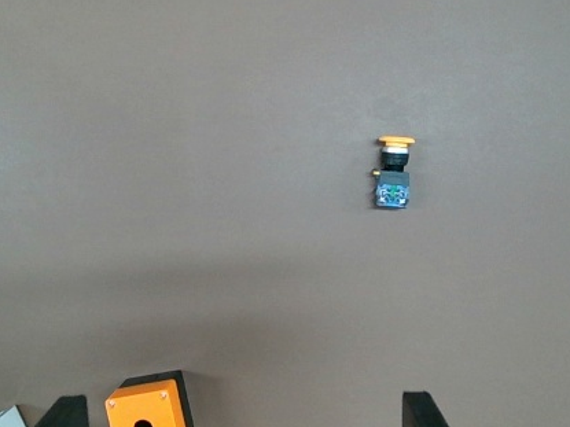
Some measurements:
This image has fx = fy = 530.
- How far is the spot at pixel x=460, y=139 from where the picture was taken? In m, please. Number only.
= 0.590
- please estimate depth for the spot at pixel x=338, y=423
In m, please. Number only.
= 0.621
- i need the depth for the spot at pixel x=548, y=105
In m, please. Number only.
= 0.582
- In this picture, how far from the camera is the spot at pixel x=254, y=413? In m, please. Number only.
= 0.626
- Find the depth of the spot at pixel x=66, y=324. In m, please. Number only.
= 0.630
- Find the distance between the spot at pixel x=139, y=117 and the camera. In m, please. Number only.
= 0.609
